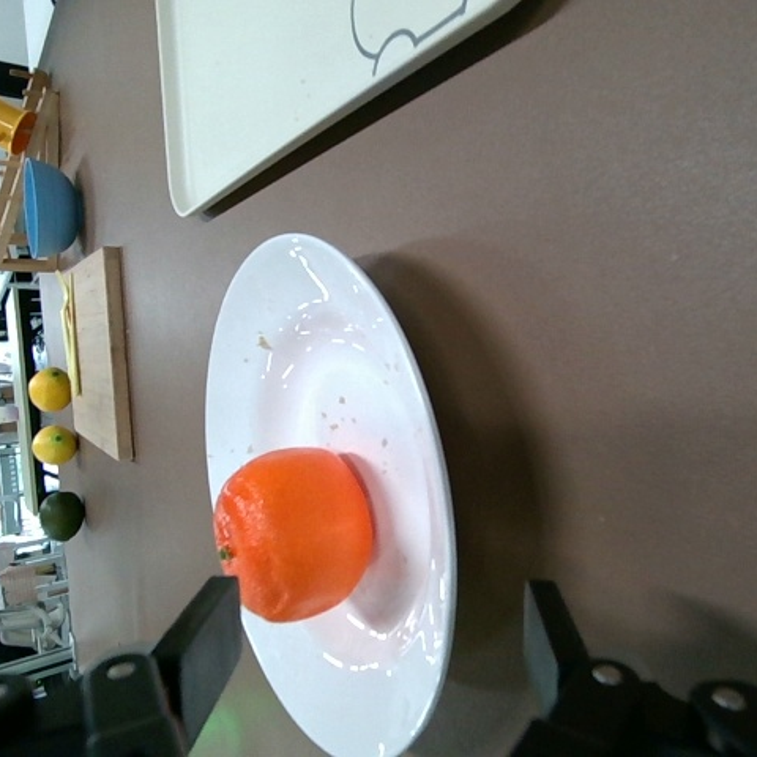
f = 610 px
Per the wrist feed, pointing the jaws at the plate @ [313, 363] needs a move up.
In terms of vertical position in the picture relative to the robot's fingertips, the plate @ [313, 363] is further up.
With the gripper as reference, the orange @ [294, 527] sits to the left.
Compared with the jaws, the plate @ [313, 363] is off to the left.
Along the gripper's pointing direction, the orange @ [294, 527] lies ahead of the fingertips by 8.6 cm.
